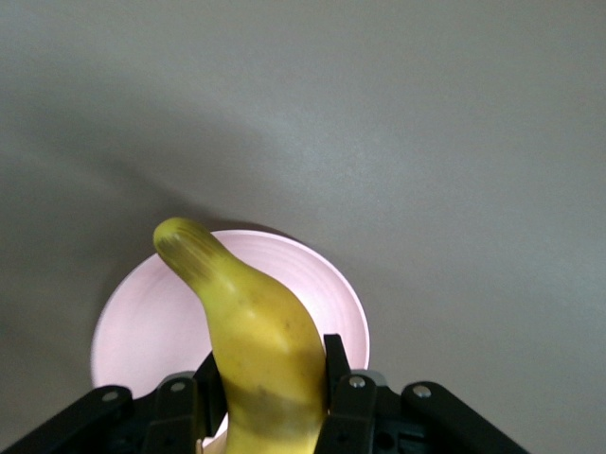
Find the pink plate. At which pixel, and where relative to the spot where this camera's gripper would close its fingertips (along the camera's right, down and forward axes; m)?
(143, 323), offset (-0.103, 0.007, 0.092)

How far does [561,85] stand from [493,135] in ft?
0.221

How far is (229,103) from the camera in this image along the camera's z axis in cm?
24.8

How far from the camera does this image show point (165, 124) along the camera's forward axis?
0.244m

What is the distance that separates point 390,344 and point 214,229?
0.169m

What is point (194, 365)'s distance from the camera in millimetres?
270

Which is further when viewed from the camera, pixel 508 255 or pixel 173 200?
pixel 508 255

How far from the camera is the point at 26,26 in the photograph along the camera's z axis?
0.223 m

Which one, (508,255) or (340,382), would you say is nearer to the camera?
(340,382)

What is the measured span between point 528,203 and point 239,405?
0.282 m

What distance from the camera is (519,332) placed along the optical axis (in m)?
0.317

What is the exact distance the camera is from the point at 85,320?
0.258 m

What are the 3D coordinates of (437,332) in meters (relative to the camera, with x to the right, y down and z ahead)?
(0.111, 0.087, 0.304)

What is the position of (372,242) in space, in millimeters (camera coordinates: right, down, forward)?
(52, 11, 281)

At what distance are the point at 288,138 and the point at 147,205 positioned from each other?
10.8 cm

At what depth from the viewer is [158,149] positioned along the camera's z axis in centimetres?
24.6

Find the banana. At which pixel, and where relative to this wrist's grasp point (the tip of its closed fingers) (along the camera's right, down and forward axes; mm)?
(247, 313), offset (-8, -32, -45)

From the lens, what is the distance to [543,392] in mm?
333

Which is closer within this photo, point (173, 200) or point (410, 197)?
point (173, 200)
